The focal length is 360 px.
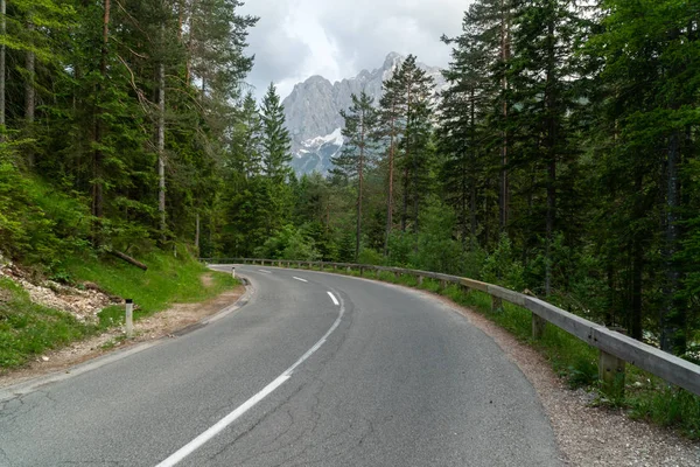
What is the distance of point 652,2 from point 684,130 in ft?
11.6

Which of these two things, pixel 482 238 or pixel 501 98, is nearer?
pixel 501 98

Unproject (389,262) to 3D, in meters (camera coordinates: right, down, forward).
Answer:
(2.97, 2.17, 27.55)

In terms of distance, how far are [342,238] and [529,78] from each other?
98.0 ft

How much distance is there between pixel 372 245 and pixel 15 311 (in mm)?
40491

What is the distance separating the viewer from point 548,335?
691 cm

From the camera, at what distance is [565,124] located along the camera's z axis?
1617cm

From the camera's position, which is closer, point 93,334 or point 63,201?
point 93,334

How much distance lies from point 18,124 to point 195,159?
842 centimetres

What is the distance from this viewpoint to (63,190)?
1243cm

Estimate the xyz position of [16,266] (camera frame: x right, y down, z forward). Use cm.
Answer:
(-755, 75, 823)

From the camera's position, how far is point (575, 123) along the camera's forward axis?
15.4 metres

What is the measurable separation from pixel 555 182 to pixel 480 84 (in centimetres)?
1138

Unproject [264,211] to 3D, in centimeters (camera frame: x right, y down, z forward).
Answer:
(-1167, -294, 4944)

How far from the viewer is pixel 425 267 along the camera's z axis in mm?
20938

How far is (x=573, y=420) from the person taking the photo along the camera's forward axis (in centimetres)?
386

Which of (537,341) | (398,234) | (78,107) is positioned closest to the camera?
(537,341)

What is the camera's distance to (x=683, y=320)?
932cm

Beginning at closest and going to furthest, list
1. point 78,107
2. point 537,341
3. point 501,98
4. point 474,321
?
point 537,341 → point 474,321 → point 78,107 → point 501,98

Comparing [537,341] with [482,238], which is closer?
[537,341]

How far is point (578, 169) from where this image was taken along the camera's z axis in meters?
16.0

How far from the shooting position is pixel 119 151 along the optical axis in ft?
42.0

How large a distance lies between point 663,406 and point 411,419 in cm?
258
